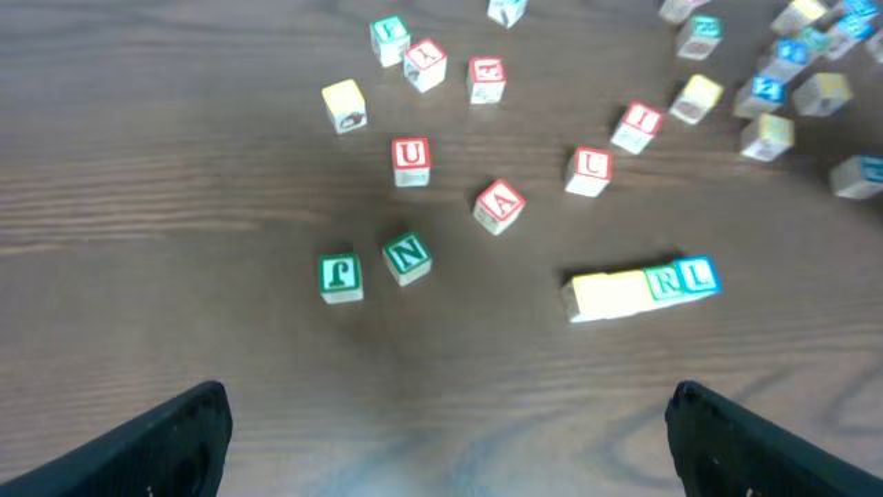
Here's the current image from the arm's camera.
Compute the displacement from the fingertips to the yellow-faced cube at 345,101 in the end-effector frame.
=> Left: 88 millimeters, then up: 15 millimeters, then forward: 344 millimeters
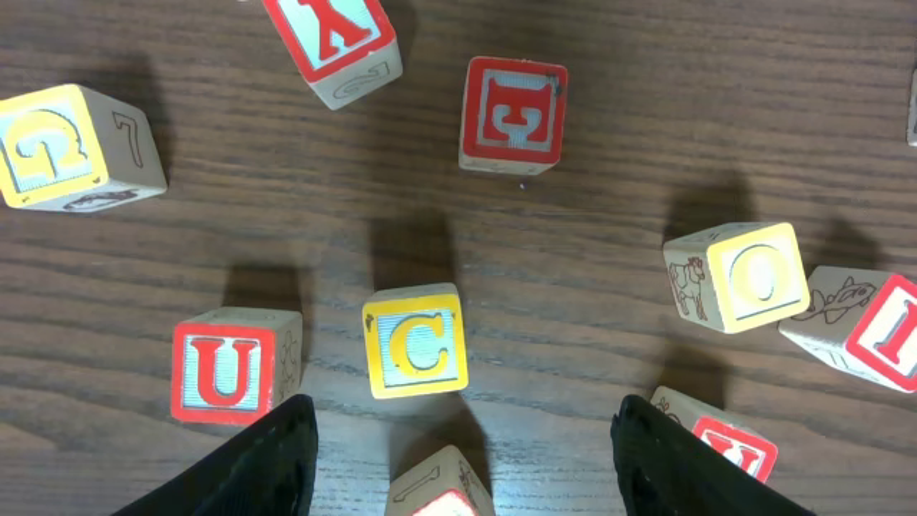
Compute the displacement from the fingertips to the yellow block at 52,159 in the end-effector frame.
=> Left: 117 millimeters, then up: 39 millimeters, then forward: 61 millimeters
